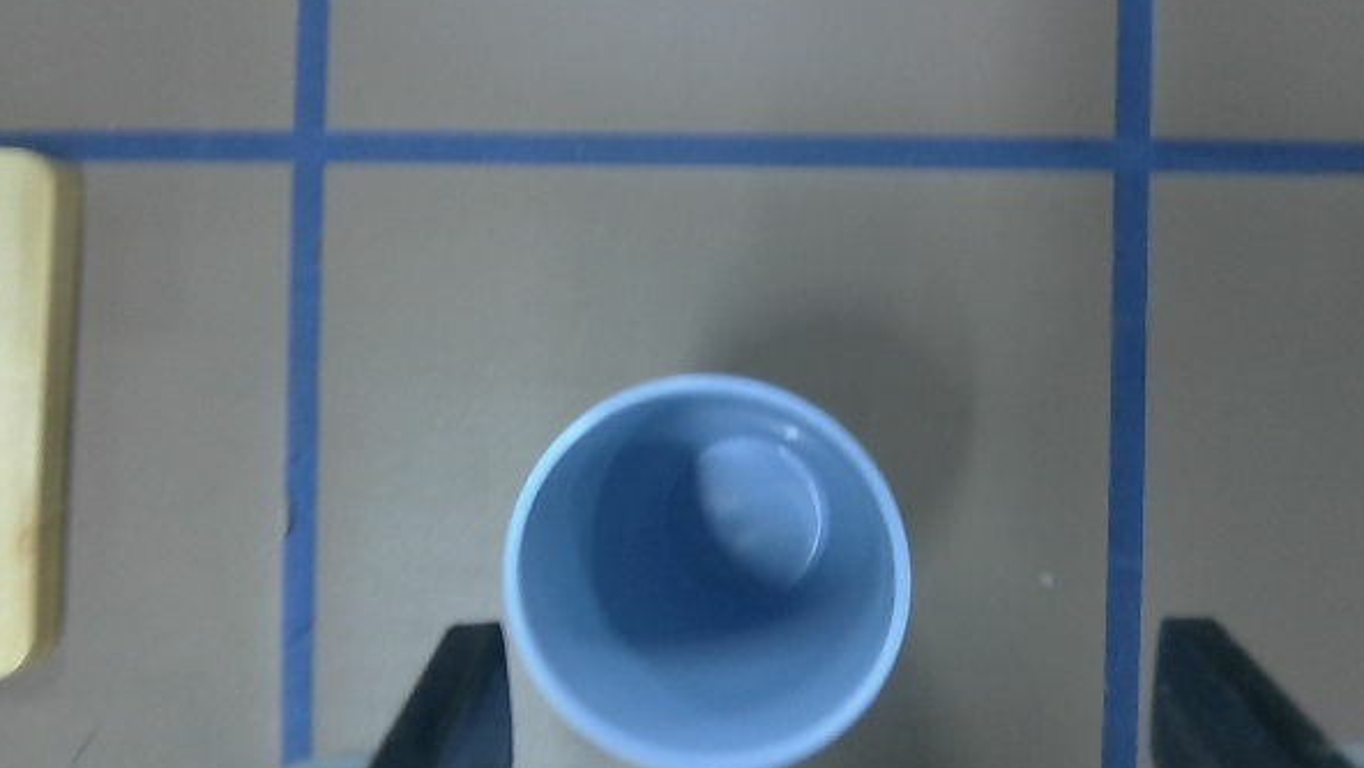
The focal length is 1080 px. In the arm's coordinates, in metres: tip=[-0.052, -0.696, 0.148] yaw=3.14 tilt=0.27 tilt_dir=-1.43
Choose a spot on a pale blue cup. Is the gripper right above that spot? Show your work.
Pale blue cup: at (710, 568)
Where the gripper would land: (826, 561)
Gap right in the image ≈ -0.033 m
Gap up in the image ≈ -0.003 m
Image right, in the arm's axes = (cos(yaw), sin(yaw)) = (cos(3.14), sin(3.14)) = (-1.000, 0.002)
Image up, in the arm's axes = (-sin(yaw), cos(yaw)) = (-0.002, -1.000)
Move = gap right · image right + gap up · image up = -0.033 · (-1.000, 0.002) + (-0.003) · (-0.002, -1.000) = (0.033, 0.003) m
Target = tip + move = (-0.052, -0.696) + (0.033, 0.003) = (-0.019, -0.693) m
Length of the move = √(0.033² + 0.003²) = 0.033 m
Lined up (within 0.02 m)? 0.033 ≥ 0.02, so no
